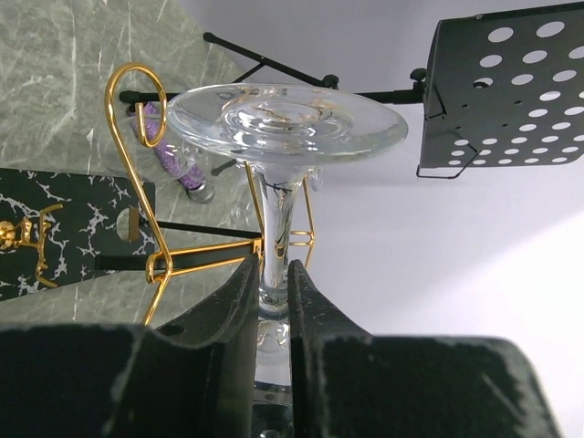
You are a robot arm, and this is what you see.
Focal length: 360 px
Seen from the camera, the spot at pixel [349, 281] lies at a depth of 1008 millimeters.
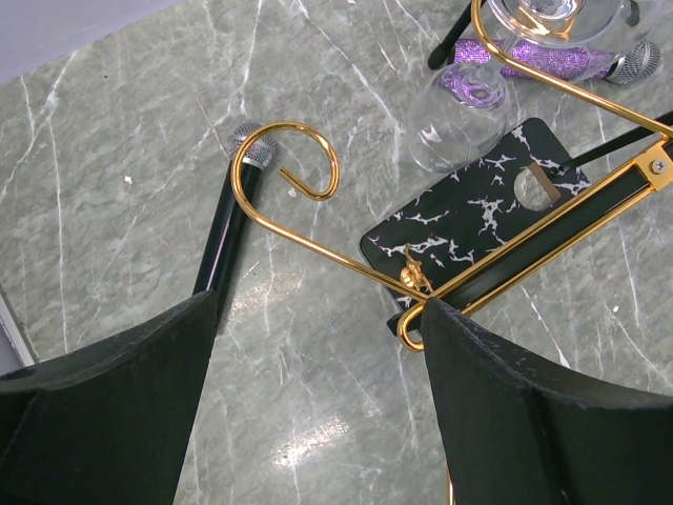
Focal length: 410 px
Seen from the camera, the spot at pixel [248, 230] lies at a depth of 463 millimeters.
